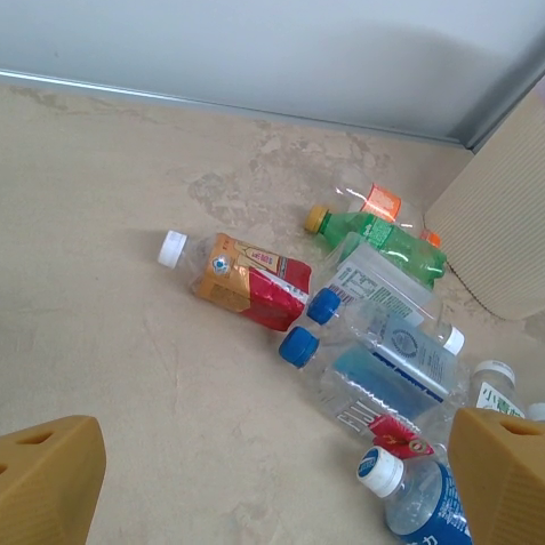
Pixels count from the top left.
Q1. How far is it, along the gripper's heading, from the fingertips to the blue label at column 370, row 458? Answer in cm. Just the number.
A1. 17.1

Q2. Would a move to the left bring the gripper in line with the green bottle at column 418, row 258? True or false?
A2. false

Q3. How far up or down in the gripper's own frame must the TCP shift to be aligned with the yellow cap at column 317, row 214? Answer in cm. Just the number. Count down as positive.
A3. 9.4

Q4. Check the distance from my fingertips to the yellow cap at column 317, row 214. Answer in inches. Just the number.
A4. 16.6

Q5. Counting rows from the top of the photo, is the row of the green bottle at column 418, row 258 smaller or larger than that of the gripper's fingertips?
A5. smaller

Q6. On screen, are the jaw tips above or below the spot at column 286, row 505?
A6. above

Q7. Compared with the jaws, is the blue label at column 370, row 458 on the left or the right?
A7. right

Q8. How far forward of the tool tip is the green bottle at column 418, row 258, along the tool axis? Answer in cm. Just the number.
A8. 37.3

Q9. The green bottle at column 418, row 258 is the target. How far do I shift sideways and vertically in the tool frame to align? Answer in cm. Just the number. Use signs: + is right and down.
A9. (16.1, 13.2)

